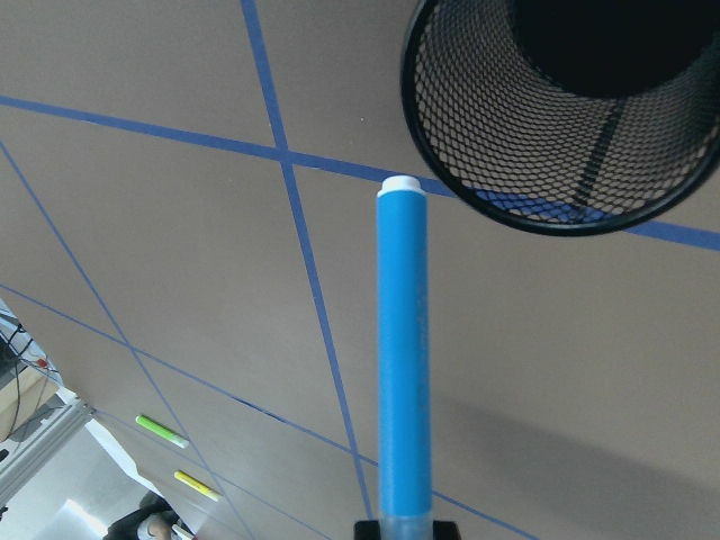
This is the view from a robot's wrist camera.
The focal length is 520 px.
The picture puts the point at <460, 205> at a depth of 30.4 cm.
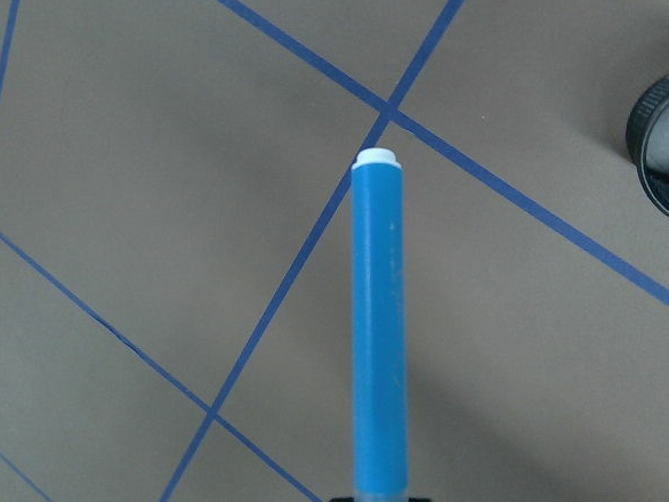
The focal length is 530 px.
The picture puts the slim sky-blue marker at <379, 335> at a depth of 14.6 cm.
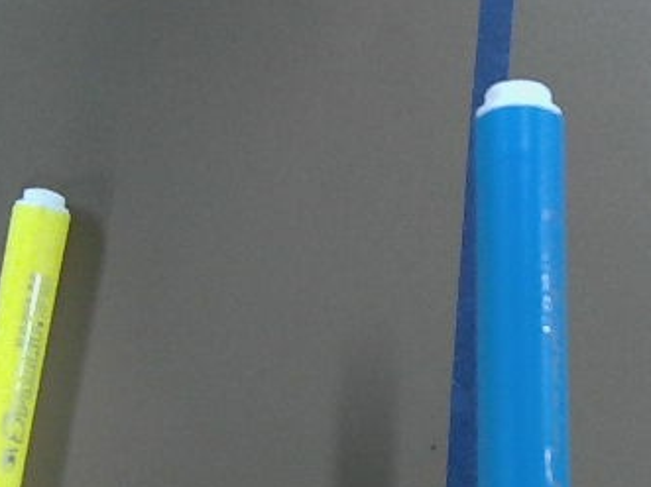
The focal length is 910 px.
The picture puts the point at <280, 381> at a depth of 26.6 cm.
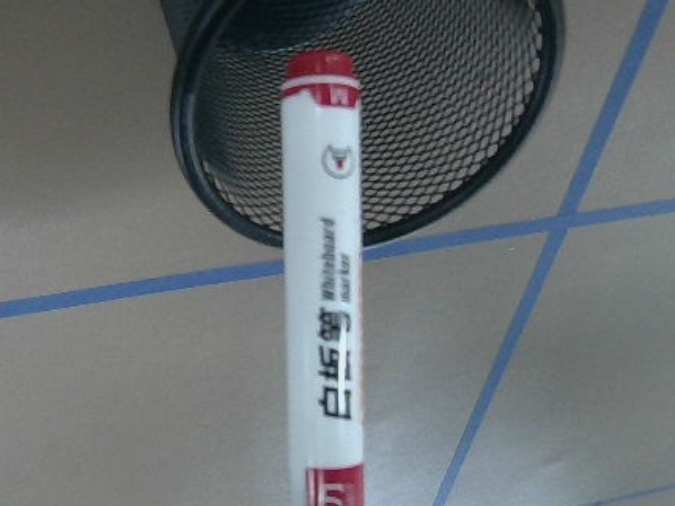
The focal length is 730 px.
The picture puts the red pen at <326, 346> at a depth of 13.1 cm.
